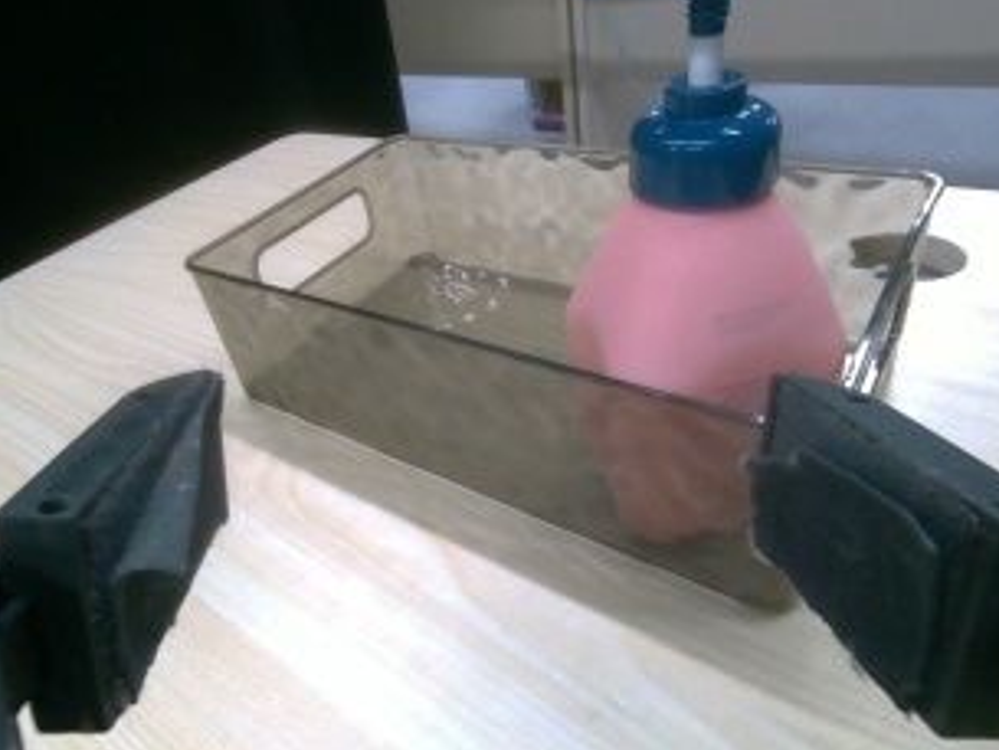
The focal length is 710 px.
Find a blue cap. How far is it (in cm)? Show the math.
Position in the image: (705, 142)
Edges: (630, 139), (777, 139)
Span in the image = 777 - 630 = 147 px
Physical span: about 3.5 cm
Depth = focal length * physical span / span in the image = 710 * 3.5 / 147 = 16.9 cm
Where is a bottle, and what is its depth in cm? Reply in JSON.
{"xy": [699, 306], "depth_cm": 18.4}
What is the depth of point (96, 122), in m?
1.01
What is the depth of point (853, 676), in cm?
19.7
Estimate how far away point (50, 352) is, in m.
0.43
